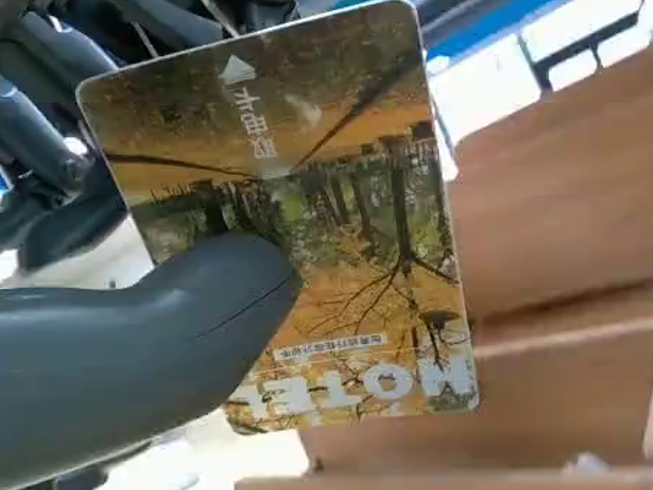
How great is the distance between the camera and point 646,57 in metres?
0.193

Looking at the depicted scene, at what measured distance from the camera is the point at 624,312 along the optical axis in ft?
0.606

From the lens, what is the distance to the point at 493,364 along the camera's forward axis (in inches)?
4.69

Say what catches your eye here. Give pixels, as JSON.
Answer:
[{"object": "card", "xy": [298, 204]}]

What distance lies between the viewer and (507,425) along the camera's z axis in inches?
4.73
